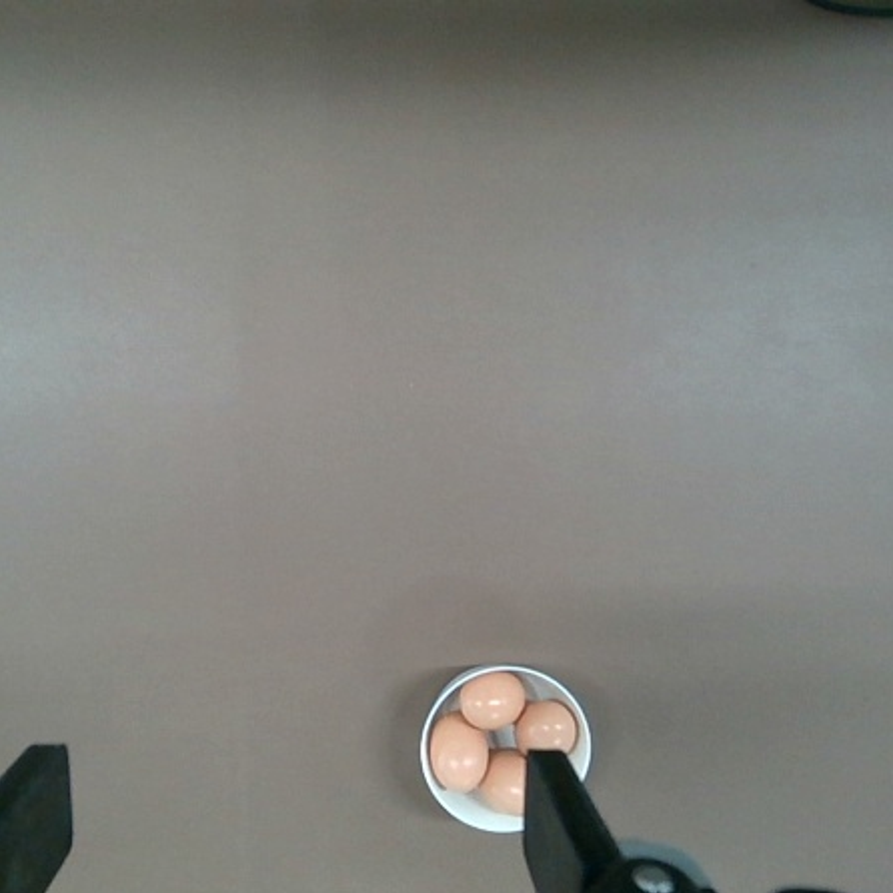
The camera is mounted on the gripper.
Imagine sliding the bowl at (467, 809) to where the brown egg at (491, 699) is: how far left/right, up/down and forward/back does it go, by the camera's axes? Give it in mm. Use signs: + is right and down and forward.
Answer:
(+15, -79, -6)
Fingers open to 20 mm. Is the brown egg too wide for them? Answer yes or no.
Answer:
Yes
